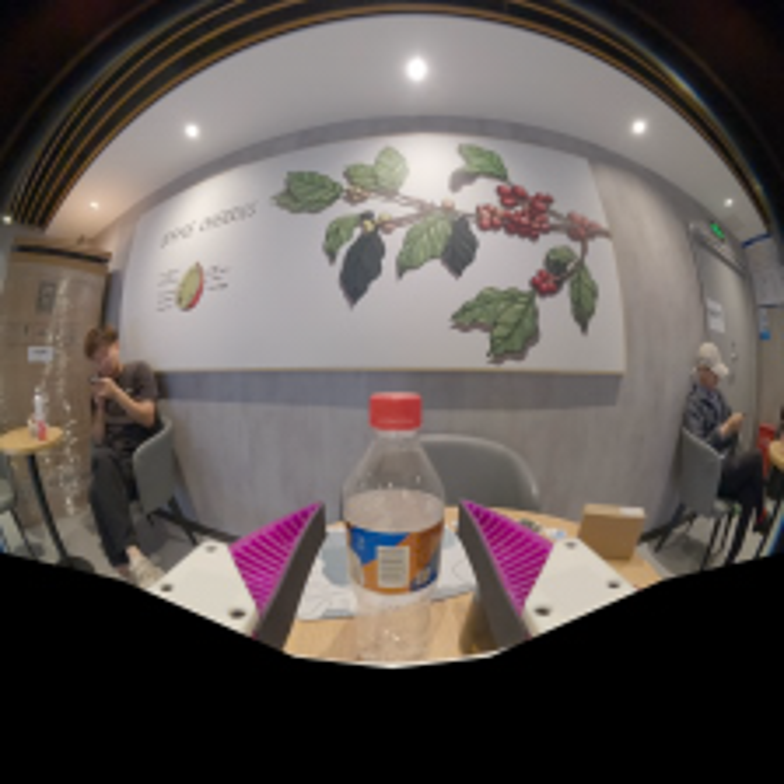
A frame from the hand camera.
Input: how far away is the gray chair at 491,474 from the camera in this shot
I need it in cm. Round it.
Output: 104 cm
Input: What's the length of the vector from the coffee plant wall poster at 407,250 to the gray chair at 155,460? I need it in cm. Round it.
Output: 153 cm
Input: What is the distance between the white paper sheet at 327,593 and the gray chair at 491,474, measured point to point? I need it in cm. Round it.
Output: 87 cm
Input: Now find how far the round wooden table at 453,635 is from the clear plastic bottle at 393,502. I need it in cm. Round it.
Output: 21 cm
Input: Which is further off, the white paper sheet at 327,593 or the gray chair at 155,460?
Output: the gray chair
